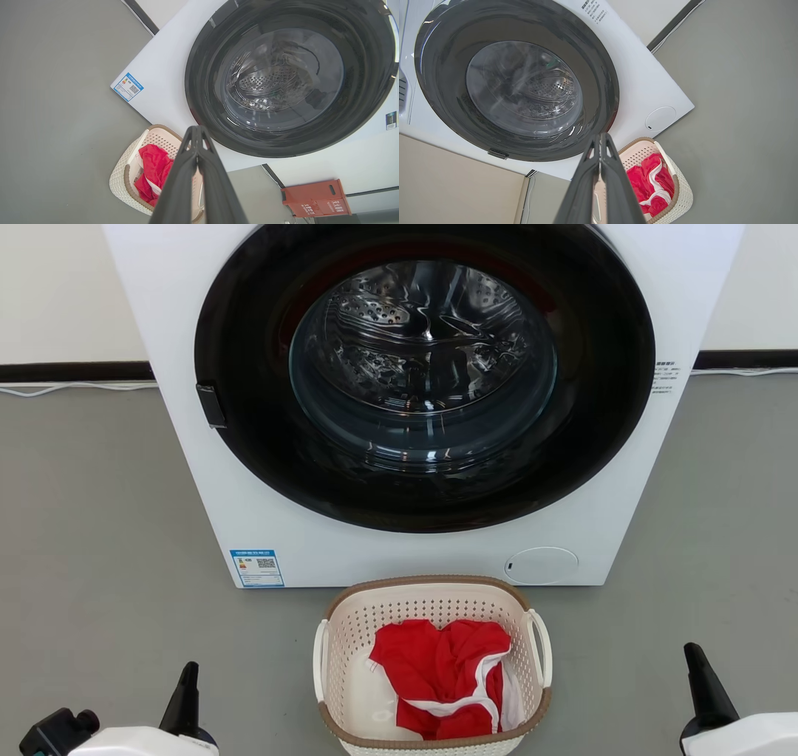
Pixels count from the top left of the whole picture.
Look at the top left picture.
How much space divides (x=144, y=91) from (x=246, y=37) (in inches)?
13.95

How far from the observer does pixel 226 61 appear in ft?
1.307

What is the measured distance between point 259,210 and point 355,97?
994 mm

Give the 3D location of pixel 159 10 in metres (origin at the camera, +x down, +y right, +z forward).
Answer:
(-0.561, -0.221, 0.871)

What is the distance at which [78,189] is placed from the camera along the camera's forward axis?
14.78 inches

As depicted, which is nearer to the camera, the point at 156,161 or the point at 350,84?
the point at 350,84

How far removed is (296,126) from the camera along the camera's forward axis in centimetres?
45.8

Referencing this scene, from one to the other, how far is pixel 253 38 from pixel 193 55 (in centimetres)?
14.9

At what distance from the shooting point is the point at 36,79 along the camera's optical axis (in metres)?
0.406

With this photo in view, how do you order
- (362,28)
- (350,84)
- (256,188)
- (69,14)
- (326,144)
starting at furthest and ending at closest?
(256,188)
(69,14)
(326,144)
(350,84)
(362,28)

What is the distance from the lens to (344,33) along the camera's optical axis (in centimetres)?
28.7

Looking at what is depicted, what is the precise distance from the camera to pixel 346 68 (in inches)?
13.03

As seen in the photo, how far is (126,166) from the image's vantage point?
36.2cm

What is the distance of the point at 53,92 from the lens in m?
0.425

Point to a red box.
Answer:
(314, 197)

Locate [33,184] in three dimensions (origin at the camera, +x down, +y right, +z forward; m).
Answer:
(0.172, -0.366, 0.318)

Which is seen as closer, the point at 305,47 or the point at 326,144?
the point at 305,47

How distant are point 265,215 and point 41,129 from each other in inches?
51.27
